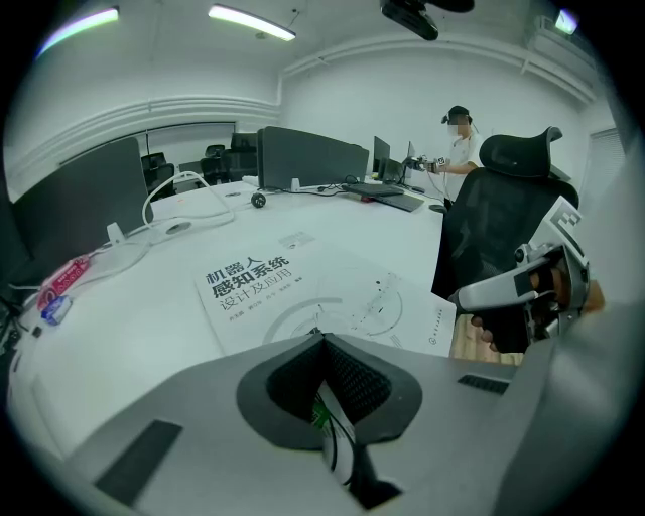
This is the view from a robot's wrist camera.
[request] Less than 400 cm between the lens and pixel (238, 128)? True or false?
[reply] true
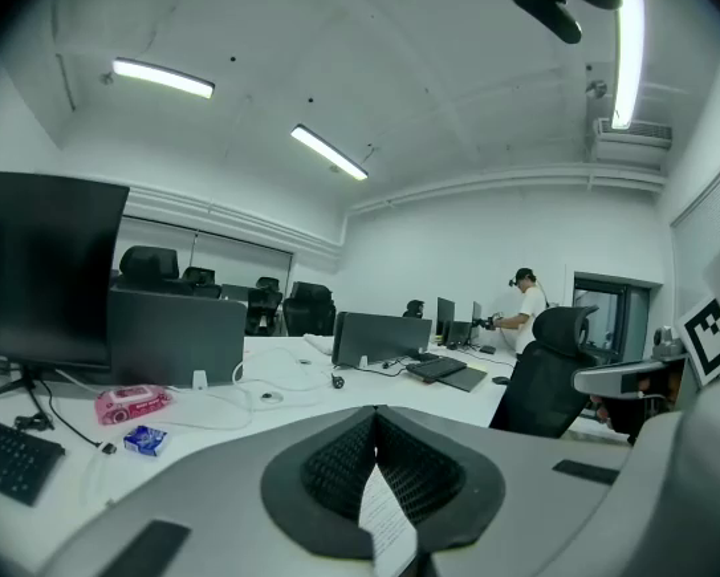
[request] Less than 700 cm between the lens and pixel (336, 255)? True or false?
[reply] true
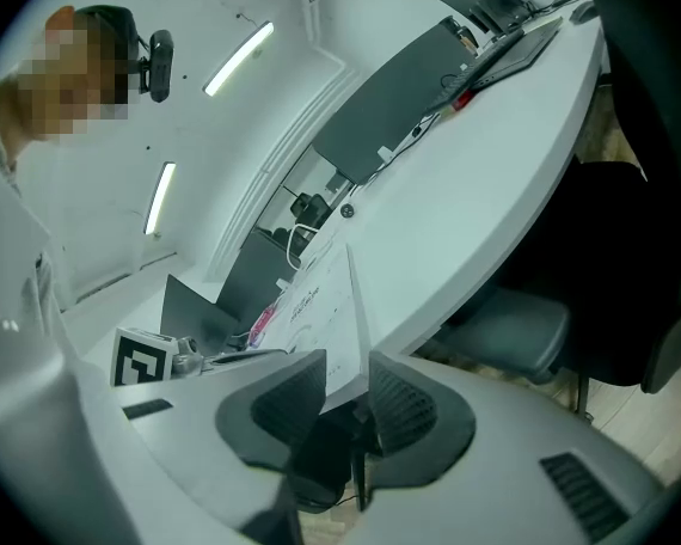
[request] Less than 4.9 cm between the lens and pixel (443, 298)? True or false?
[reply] false
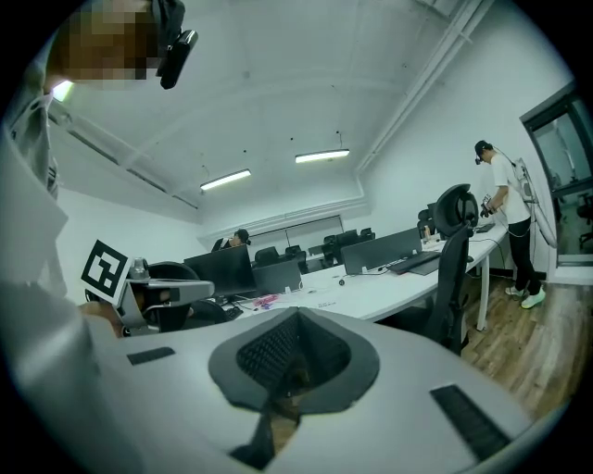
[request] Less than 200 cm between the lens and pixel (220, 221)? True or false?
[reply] false
